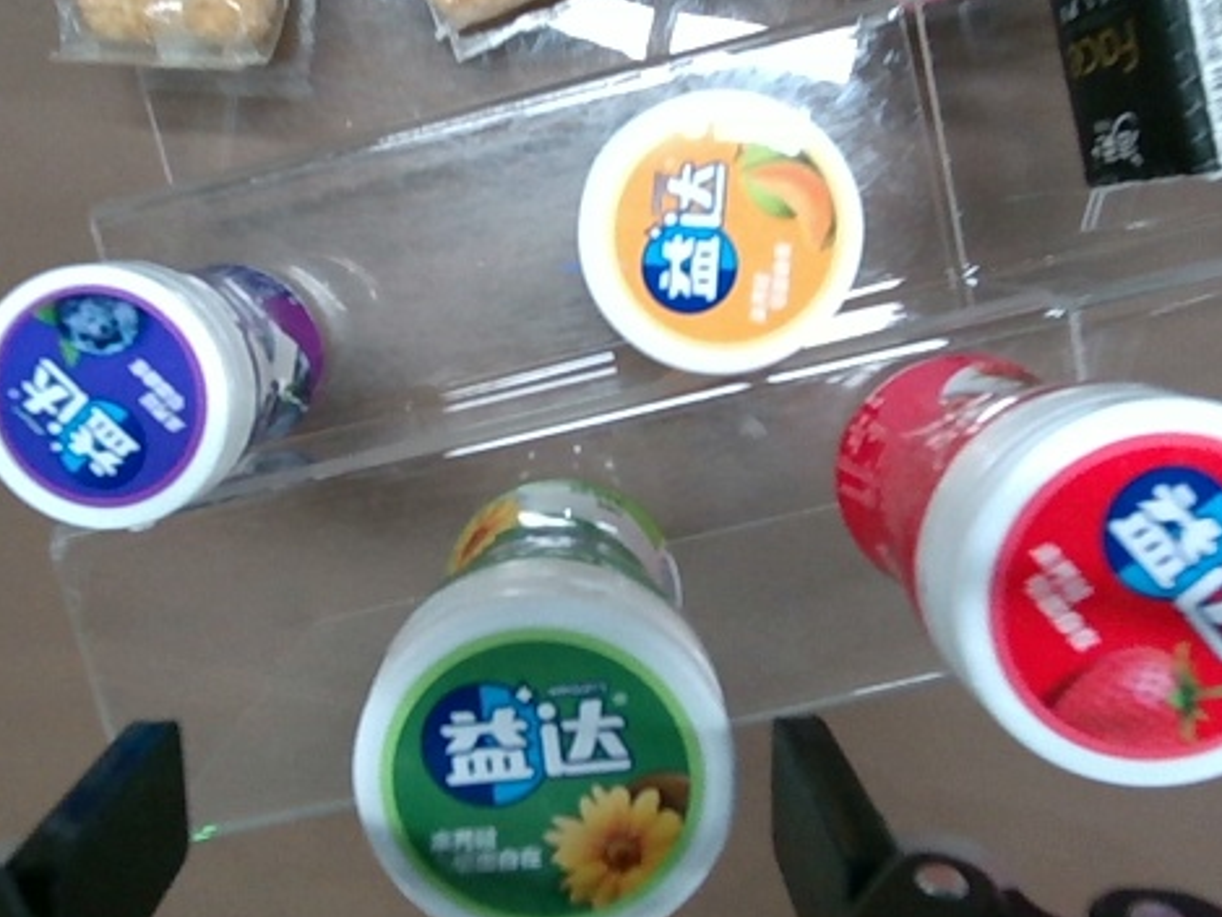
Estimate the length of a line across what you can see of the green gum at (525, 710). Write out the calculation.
Actual size ≈ 5.6 cm
Edge pixels: (401, 626), (724, 846)
Size in the image = sqrt((724 - 401)^2 + (846 - 626)^2) = 391 px
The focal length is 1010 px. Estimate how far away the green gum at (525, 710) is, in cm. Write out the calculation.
Depth = focal length * actual size / size in the image = 1010 * 5.6 / 391 = 14.5 cm
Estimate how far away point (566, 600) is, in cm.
14.1
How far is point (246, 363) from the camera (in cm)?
21.4
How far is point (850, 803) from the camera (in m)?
0.113
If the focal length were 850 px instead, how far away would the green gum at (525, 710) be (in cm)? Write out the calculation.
Depth = focal length * actual size / size in the image = 850 * 5.6 / 391 = 12.2 cm
